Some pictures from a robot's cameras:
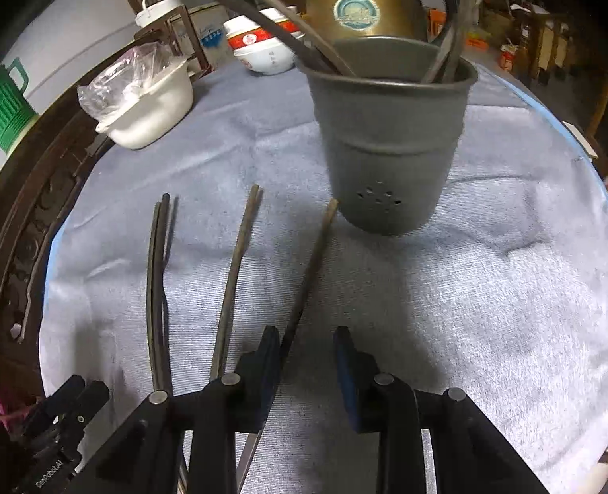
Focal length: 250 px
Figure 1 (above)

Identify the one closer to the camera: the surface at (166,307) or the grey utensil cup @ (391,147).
The grey utensil cup @ (391,147).
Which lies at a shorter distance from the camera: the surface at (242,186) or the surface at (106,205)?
The surface at (242,186).
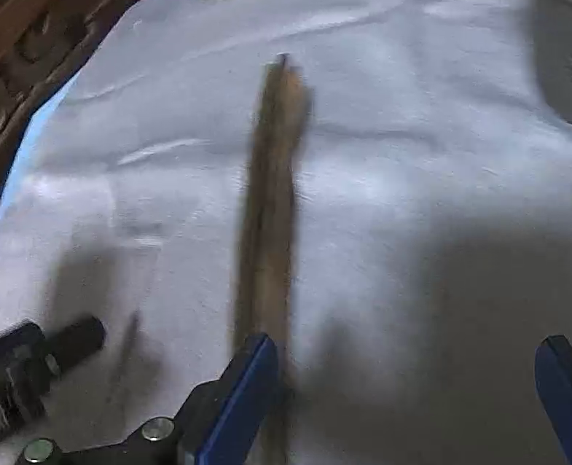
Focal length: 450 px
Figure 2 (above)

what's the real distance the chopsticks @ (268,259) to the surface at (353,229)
Approx. 1.6 inches.
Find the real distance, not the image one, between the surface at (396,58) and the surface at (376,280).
Approx. 5.6 inches.
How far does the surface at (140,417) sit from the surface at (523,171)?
Approx. 8.2 inches.
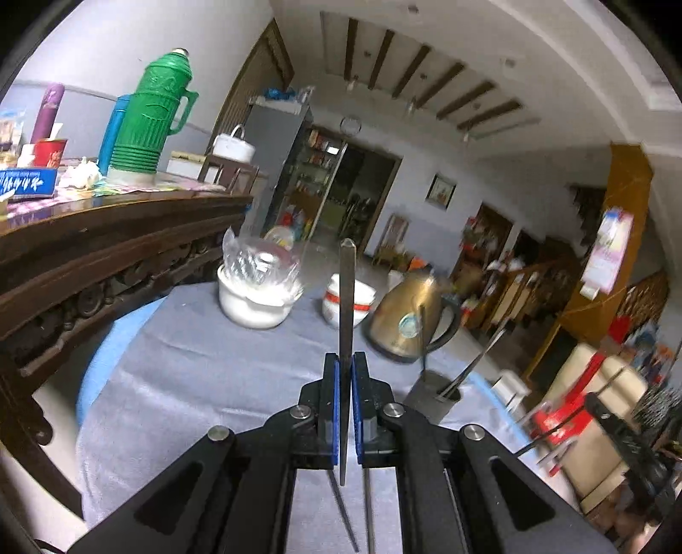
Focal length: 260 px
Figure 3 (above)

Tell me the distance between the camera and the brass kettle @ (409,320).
Approx. 22.2 inches.
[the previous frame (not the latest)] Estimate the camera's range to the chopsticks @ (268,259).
Approx. 8.0 inches.
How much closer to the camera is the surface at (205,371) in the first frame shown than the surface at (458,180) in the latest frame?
165.5 inches.
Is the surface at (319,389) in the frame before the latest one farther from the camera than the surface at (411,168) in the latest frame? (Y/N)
N.
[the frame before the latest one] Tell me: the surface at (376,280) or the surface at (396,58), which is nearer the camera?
The surface at (376,280).
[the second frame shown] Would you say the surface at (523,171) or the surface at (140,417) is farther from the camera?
The surface at (140,417).
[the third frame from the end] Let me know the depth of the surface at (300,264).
Approx. 5.9 inches.
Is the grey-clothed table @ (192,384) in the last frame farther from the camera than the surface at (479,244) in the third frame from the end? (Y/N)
Y.
